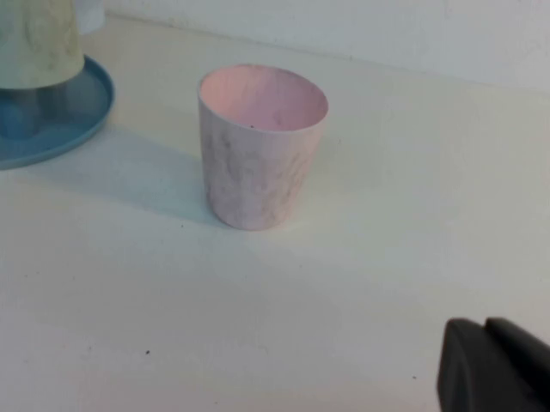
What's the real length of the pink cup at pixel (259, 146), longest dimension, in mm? 109 mm
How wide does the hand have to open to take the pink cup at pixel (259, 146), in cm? 7.2 cm
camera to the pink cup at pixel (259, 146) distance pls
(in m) 0.295 m
